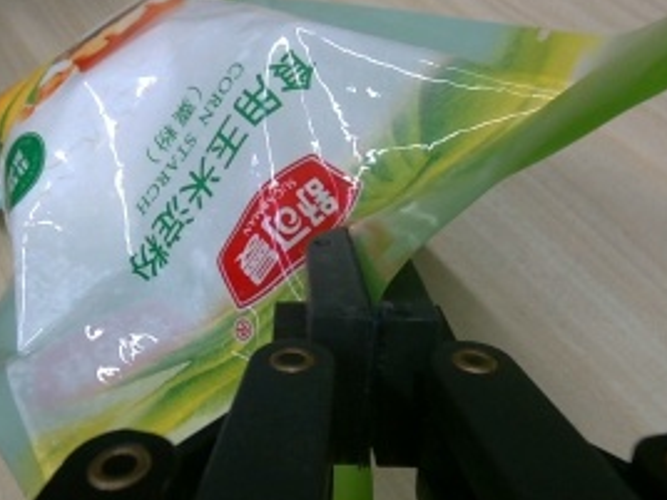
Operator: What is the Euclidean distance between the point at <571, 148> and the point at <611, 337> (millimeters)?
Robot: 66 millimeters
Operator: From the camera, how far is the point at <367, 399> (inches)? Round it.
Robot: 3 inches
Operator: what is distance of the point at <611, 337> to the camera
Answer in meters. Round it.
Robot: 0.16 meters
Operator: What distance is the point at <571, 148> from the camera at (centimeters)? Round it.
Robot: 19 centimeters
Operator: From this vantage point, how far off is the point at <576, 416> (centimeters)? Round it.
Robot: 16 centimeters
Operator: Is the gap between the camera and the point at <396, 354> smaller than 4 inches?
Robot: yes
